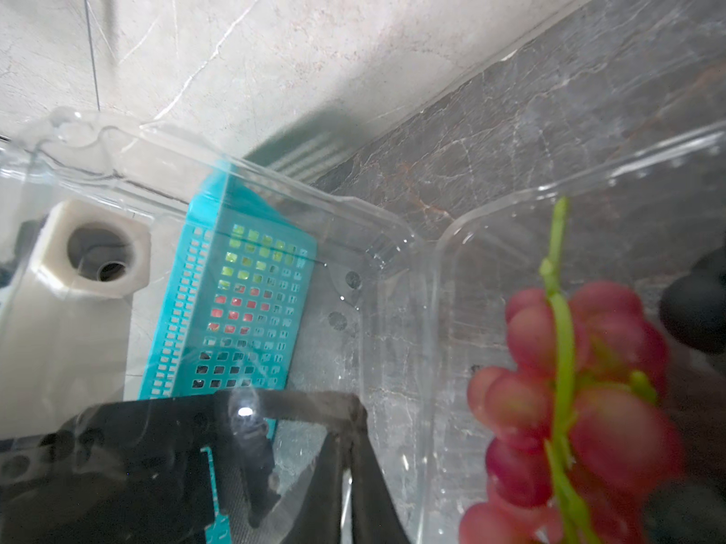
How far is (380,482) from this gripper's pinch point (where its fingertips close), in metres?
0.029

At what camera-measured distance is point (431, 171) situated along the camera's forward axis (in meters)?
0.208

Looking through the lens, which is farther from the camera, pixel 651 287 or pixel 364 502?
pixel 651 287

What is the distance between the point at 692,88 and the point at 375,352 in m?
0.185

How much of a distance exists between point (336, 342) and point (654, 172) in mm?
206

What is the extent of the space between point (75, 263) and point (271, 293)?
0.535ft

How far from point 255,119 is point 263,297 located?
0.173 m

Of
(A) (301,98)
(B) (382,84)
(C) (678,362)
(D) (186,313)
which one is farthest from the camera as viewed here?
(D) (186,313)

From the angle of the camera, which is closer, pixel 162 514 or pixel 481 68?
pixel 162 514

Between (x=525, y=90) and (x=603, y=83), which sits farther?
(x=525, y=90)

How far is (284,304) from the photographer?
0.914 ft

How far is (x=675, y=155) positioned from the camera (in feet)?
0.376

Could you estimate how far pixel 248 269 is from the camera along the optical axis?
24.9 centimetres

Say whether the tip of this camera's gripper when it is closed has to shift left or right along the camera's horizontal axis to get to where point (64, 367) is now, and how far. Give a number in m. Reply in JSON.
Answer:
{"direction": "left", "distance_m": 0.101}

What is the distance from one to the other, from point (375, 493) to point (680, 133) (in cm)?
15.2

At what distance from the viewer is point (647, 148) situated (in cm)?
12.2

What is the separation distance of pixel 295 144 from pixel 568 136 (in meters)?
0.263

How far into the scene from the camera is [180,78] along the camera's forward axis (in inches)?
10.47

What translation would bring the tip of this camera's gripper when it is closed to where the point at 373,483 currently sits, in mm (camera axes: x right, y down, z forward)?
(6, -8, -28)

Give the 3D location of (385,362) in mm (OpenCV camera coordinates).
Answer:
(14, 55, 201)

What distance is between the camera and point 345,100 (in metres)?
0.266

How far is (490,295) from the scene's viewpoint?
15.6 cm

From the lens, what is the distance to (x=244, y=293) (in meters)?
0.248

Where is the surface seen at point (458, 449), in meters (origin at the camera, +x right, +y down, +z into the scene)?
(0.046, 0.081, 0.151)

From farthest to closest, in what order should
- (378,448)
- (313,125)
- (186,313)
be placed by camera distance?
1. (186,313)
2. (313,125)
3. (378,448)

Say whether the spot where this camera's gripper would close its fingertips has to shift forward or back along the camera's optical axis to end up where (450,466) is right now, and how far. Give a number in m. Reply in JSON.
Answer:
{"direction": "forward", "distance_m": 0.057}

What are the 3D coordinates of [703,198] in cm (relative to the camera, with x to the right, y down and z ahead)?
(11.3, -2.3, 10.7)
